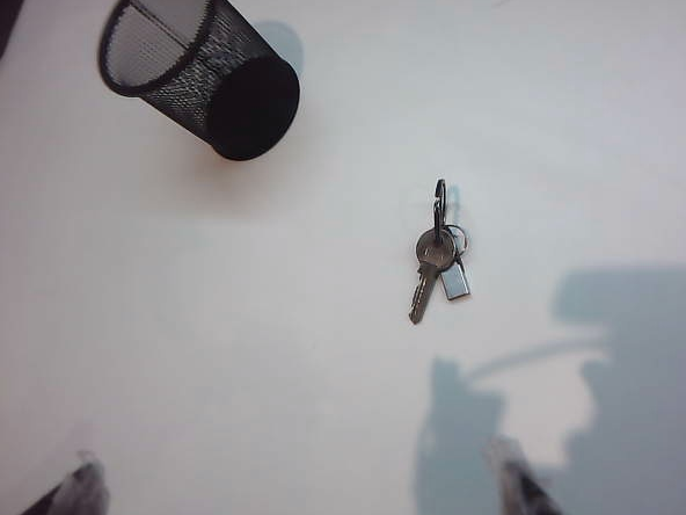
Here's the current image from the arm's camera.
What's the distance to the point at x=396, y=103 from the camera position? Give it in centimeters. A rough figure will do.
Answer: Maybe 34 centimeters.
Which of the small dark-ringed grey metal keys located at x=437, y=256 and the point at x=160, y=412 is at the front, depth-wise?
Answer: That would be the small dark-ringed grey metal keys located at x=437, y=256.
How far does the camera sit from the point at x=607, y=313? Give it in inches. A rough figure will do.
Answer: Around 10 inches.
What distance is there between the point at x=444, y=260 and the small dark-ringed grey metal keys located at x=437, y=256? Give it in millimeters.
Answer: Roughly 5 millimeters.
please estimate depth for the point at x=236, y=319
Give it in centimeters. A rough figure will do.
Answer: Approximately 35 centimeters.
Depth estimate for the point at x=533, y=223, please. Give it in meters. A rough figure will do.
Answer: 0.28 meters.
